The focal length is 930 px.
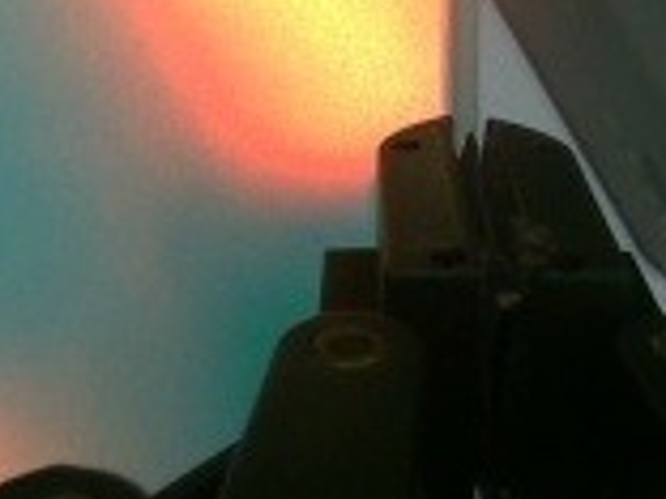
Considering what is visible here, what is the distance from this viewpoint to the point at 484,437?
0.083 meters

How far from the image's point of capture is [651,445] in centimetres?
6.7

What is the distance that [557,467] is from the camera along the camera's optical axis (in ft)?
0.264

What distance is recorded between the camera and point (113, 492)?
6.2 centimetres

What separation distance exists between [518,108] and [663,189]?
51mm

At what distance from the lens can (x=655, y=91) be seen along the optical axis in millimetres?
280

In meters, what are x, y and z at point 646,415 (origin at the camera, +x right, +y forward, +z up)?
(0.022, 0.067, -0.012)

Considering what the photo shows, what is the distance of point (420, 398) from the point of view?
0.069 metres

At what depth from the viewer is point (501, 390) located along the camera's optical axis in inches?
3.20

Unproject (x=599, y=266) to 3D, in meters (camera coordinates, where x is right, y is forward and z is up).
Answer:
(0.022, 0.078, -0.001)

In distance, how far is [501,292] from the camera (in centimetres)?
8.1

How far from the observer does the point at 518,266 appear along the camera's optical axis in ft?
0.262

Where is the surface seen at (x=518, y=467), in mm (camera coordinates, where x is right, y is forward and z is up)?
(16, 81, -18)
